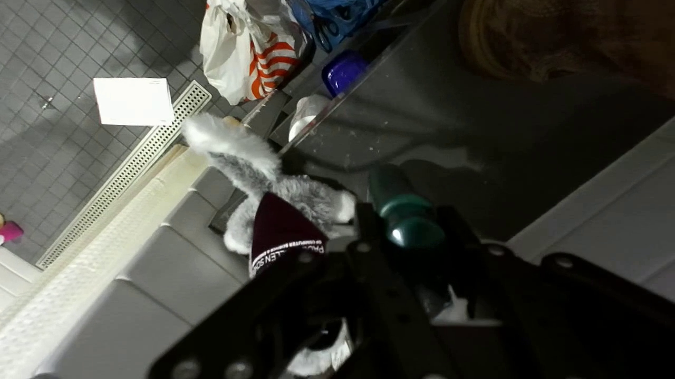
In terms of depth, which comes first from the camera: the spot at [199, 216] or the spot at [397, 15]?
The spot at [199, 216]
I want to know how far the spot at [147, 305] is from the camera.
0.239 meters
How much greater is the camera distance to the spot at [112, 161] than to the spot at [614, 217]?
0.901 meters
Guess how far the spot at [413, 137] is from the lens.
0.326 meters
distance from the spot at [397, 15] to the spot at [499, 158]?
0.337 meters
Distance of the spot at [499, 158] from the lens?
0.335 meters
